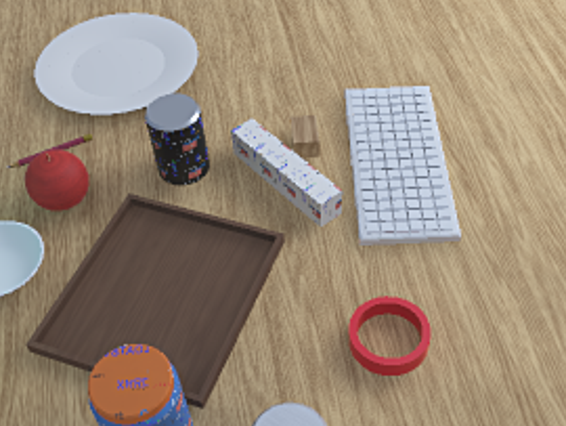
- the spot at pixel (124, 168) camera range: 110.2 centimeters
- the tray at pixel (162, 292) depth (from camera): 94.8 centimeters
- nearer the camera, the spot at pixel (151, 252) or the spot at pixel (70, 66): the spot at pixel (151, 252)
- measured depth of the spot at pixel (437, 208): 100.0 centimeters
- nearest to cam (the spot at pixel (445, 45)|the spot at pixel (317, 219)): the spot at pixel (317, 219)
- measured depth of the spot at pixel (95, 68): 125.5 centimeters
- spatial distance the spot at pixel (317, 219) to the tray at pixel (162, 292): 22.4 centimeters
